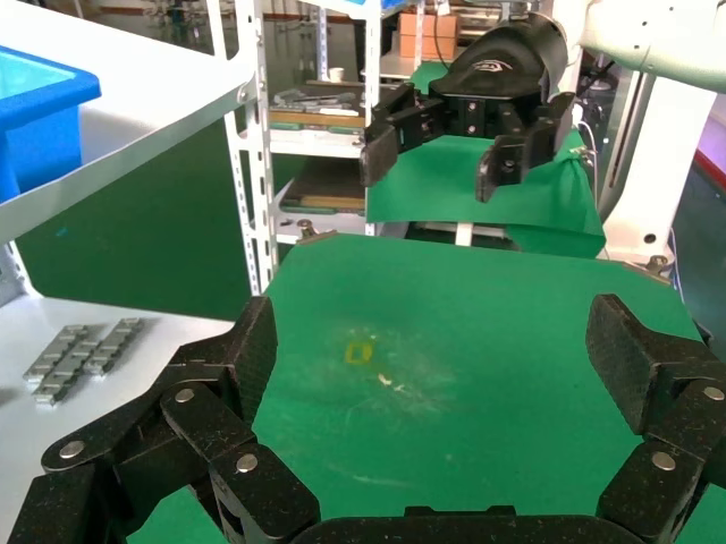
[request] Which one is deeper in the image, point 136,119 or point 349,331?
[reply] Point 349,331 is deeper.
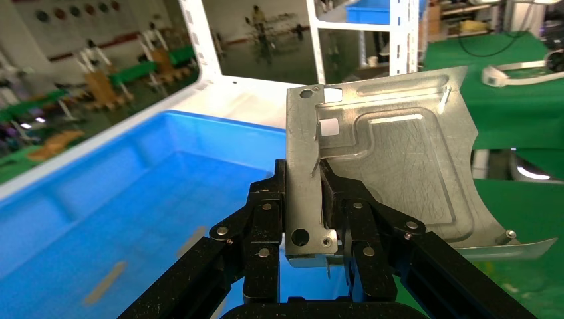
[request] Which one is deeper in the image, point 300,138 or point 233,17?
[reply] Point 233,17 is deeper.
